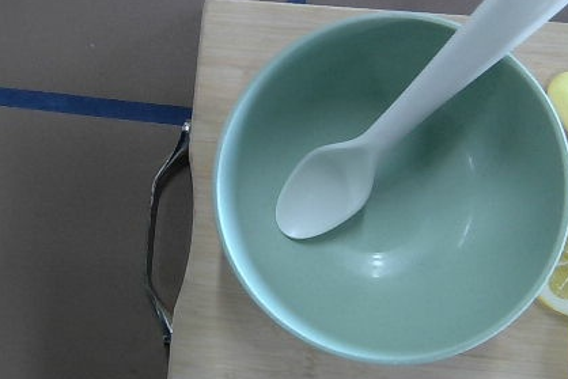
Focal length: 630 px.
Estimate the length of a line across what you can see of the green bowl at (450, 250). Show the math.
Physical span ≈ 13.5 cm
Opposite edges: (239, 101), (545, 278)
Span in the image = √((545 − 239)² + (278 − 101)²) = 354 px
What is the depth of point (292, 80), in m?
0.26
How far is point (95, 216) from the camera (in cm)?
33.8
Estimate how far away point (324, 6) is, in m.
0.32
